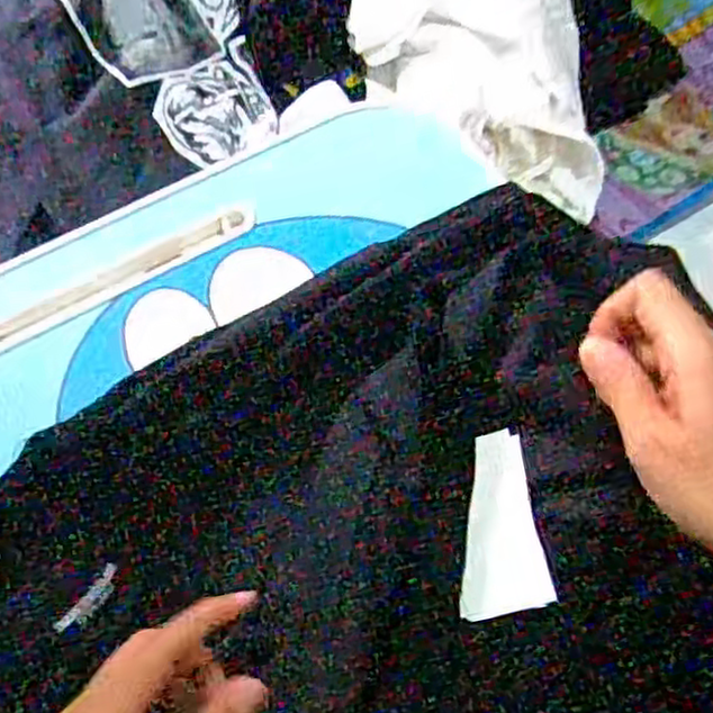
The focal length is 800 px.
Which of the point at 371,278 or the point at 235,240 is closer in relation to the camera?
the point at 371,278

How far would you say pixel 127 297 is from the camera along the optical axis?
0.484 m

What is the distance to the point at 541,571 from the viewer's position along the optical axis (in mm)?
366

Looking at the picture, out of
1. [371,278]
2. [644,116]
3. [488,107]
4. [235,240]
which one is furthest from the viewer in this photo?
[644,116]

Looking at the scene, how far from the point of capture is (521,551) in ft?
1.224

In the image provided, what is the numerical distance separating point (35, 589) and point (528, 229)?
0.321 metres

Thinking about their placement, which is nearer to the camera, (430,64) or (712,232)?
(430,64)

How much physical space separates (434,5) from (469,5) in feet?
0.119

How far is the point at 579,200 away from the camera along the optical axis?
30.67 inches

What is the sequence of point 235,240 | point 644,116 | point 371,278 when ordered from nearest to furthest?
point 371,278
point 235,240
point 644,116

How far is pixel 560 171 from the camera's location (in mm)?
783

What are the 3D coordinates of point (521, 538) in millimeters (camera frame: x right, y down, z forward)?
(79, 88, 376)

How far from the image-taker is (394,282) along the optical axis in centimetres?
44.5

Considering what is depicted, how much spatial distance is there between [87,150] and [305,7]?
0.284m

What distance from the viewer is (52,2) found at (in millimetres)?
766

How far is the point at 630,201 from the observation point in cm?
83.2

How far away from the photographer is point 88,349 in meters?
0.465

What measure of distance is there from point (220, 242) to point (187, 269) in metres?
0.030

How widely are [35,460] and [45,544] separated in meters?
0.042

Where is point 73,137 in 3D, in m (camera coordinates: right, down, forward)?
(-0.261, -0.198, 0.754)

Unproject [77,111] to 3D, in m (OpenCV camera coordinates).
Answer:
(-0.258, -0.221, 0.756)

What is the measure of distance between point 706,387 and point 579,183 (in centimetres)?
51.8

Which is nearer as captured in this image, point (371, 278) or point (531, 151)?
point (371, 278)
